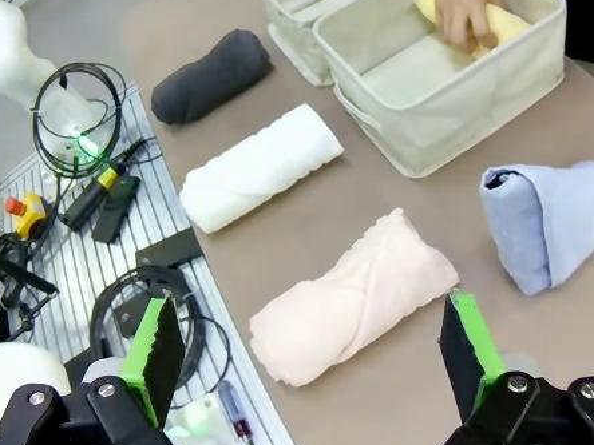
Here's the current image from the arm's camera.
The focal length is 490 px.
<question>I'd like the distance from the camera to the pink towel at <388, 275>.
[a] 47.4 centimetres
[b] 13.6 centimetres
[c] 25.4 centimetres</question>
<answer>a</answer>
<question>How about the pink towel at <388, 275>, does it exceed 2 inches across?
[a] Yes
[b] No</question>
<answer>a</answer>
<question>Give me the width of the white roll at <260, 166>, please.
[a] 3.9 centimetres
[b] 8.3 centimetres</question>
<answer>b</answer>
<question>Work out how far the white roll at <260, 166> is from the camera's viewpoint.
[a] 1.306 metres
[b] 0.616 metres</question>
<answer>b</answer>
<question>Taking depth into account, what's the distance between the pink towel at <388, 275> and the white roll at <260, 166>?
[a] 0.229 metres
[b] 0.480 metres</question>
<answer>a</answer>
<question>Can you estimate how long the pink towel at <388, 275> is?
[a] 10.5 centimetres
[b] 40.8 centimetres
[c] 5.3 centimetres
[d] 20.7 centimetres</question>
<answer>d</answer>
